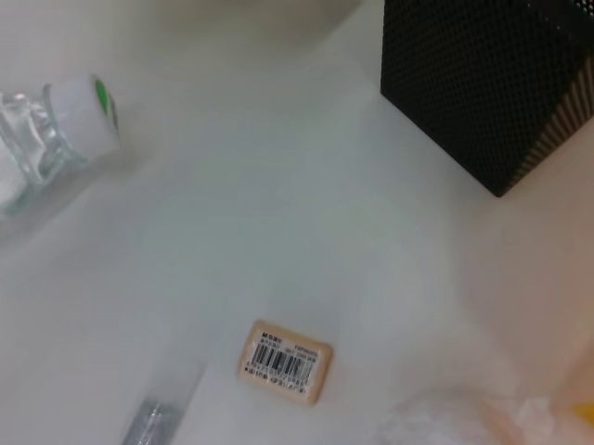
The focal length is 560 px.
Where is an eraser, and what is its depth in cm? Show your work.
Position in the image: (283, 361)
Edge pixels: (244, 347), (325, 378)
Span in the image = √((325 - 244)² + (378 - 347)²) = 87 px
True span ≈ 3.3 cm
Distance = focal length · true span / span in the image = 560 · 3.3 / 87 = 21.2 cm
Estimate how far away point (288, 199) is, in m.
0.239
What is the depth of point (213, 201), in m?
0.242
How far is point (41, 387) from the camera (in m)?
0.225
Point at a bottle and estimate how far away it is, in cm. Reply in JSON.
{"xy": [54, 133], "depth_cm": 22.3}
